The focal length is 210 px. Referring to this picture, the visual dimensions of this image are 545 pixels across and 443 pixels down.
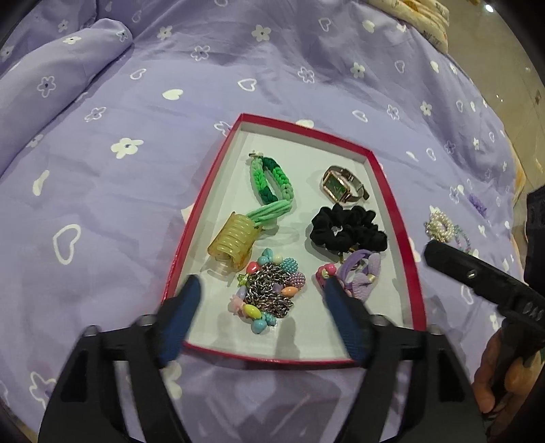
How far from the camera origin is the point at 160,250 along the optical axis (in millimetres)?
158

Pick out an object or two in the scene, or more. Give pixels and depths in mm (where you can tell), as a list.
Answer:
- bead-and-chain bracelet [269,293]
- red-rimmed tray [397,218]: 212 mm
- rose-gold watch [342,184]: 227 mm
- lavender bedspread [136,170]: 200 mm
- green braided band [271,181]
- black scrunchie [347,228]: 190 mm

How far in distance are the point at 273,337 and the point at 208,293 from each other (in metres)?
0.059

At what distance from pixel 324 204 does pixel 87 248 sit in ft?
0.802

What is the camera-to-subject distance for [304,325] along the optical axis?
148 mm

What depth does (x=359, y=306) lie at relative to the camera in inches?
3.21

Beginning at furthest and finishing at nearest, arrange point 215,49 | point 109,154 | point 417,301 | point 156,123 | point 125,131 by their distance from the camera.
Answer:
point 215,49 → point 156,123 → point 125,131 → point 109,154 → point 417,301

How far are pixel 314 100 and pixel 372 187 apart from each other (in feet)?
0.735

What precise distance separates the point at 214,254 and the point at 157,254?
0.050 meters

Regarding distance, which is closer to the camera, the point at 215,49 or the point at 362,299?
the point at 362,299

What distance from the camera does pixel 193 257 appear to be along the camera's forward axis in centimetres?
16.2

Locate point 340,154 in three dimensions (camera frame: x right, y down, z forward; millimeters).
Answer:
(121, -109, 304)

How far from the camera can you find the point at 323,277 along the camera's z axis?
0.164 meters

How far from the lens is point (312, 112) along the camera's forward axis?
35.3cm

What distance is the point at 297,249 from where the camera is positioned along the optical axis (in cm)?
19.0

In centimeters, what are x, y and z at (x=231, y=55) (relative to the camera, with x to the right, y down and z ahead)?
(-6.7, -35.8, 33.8)

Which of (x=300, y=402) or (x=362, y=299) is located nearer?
(x=300, y=402)

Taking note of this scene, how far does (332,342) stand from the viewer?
5.61 inches
